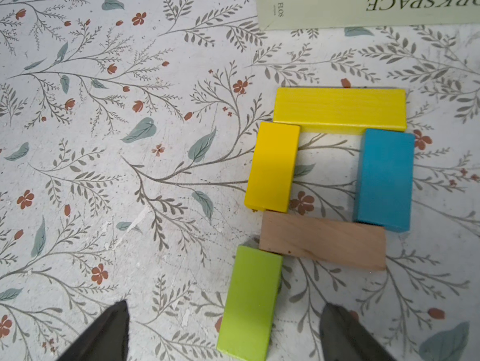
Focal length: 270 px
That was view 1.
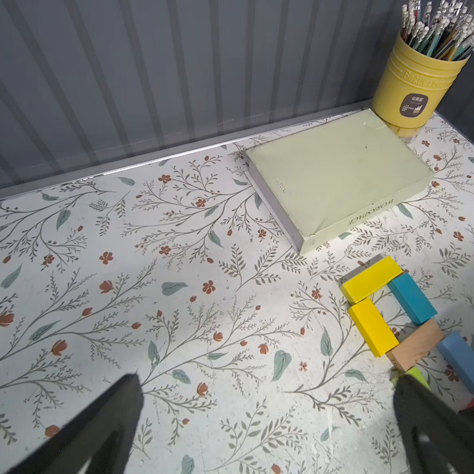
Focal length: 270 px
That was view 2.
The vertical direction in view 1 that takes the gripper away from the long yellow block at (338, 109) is down.
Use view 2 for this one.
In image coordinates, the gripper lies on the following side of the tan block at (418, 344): left.
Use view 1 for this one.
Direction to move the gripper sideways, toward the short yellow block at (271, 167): right.
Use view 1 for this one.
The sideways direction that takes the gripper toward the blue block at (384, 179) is right.
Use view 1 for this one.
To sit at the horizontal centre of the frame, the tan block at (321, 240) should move left.
